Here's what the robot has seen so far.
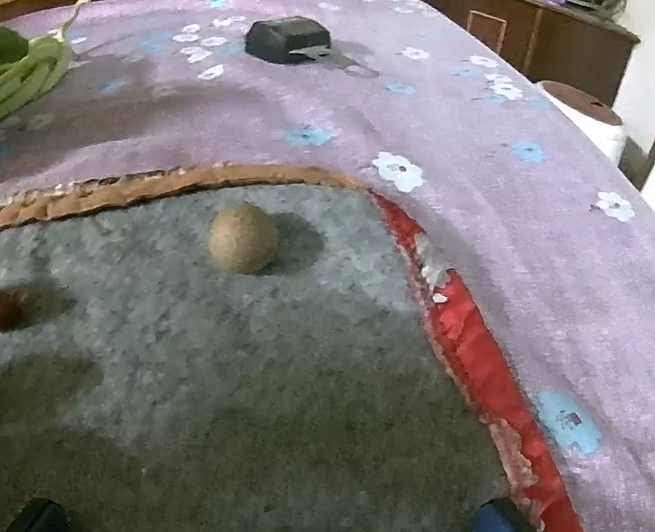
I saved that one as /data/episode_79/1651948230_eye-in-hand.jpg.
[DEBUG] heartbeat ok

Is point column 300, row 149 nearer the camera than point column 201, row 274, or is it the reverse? point column 201, row 274
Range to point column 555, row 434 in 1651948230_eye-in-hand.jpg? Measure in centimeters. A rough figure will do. roughly 12 centimeters
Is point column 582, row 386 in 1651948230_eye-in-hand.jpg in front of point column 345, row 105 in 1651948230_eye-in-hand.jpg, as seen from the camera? yes
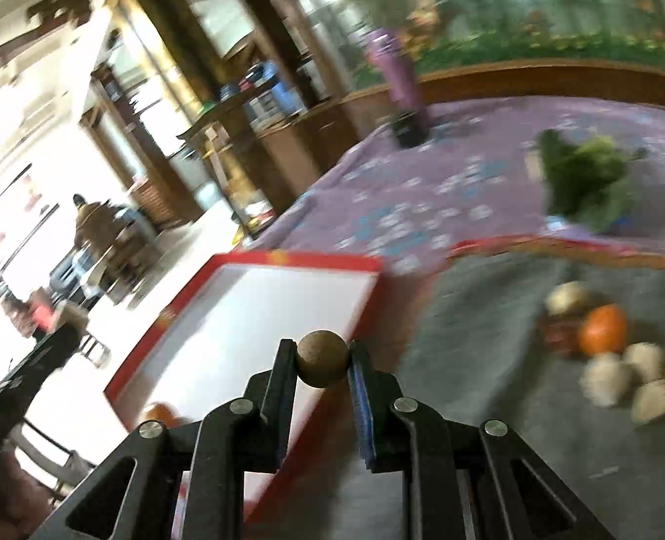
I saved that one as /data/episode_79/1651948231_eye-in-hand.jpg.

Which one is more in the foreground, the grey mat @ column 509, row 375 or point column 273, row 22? the grey mat @ column 509, row 375
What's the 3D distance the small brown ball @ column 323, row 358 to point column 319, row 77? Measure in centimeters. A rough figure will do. roughly 171 centimeters
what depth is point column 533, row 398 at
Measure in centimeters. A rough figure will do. roughly 15 centimeters
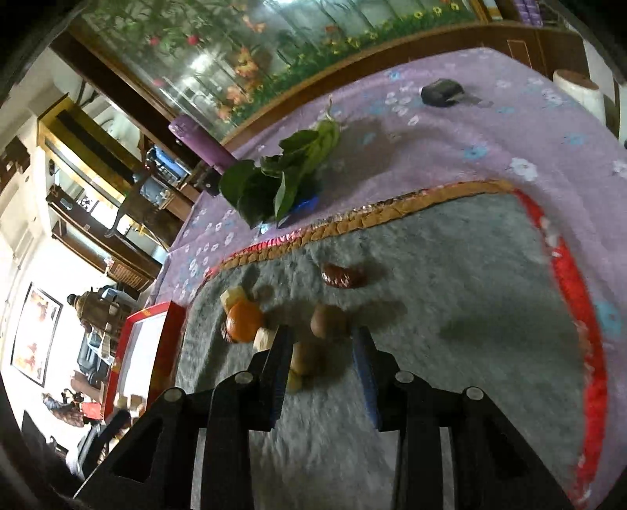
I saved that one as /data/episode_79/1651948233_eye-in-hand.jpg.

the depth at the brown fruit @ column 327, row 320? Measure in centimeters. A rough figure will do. roughly 15 centimeters
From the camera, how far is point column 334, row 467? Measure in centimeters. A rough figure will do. roughly 11 centimeters
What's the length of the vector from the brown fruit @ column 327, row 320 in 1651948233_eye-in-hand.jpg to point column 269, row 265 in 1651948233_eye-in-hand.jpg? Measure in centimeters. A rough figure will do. roughly 11 centimeters
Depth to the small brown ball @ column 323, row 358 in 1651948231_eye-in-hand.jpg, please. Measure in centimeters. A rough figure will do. roughly 11 centimeters
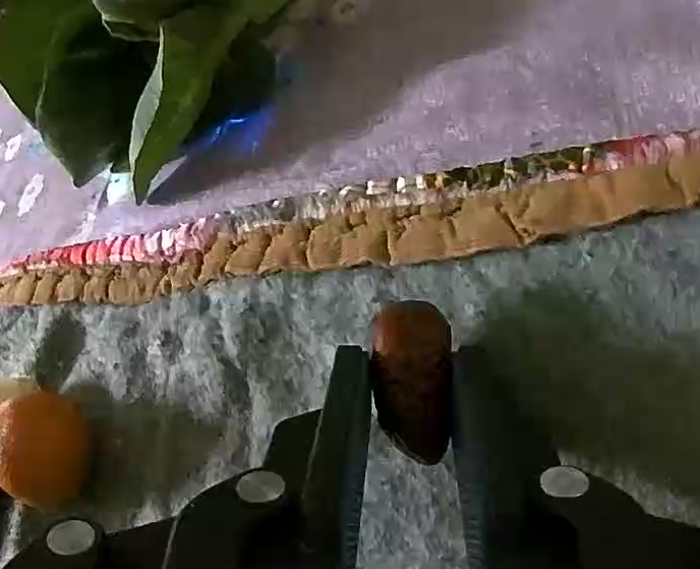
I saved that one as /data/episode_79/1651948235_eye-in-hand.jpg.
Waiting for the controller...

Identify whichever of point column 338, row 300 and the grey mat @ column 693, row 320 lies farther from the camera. point column 338, row 300
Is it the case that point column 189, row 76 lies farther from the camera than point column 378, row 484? yes
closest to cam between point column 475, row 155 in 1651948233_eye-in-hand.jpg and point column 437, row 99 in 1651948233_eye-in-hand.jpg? point column 475, row 155 in 1651948233_eye-in-hand.jpg
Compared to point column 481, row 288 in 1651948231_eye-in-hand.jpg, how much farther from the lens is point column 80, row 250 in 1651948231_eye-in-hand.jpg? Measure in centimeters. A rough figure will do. roughly 231 centimeters
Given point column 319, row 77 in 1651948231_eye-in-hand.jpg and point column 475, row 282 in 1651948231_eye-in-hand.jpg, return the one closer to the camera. point column 475, row 282 in 1651948231_eye-in-hand.jpg
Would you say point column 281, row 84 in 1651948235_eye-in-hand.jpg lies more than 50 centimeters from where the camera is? no
